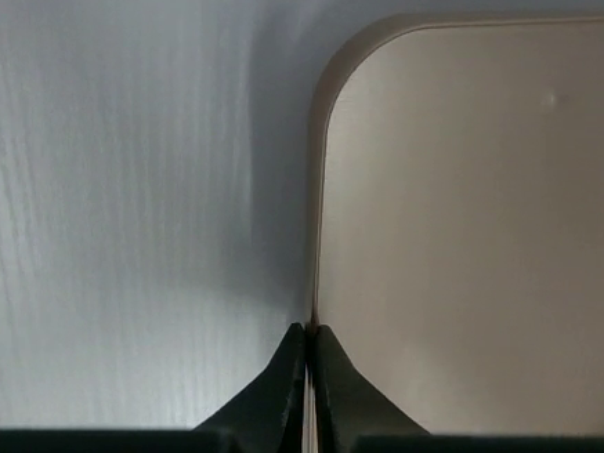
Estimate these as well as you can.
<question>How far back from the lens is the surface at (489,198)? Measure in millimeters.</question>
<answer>153 mm</answer>
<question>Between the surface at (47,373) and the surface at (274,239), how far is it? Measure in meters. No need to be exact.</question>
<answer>0.07 m</answer>
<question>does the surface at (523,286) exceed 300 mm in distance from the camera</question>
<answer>no</answer>
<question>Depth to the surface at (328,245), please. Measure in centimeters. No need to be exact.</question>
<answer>15 cm</answer>
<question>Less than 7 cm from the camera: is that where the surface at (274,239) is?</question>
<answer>no</answer>
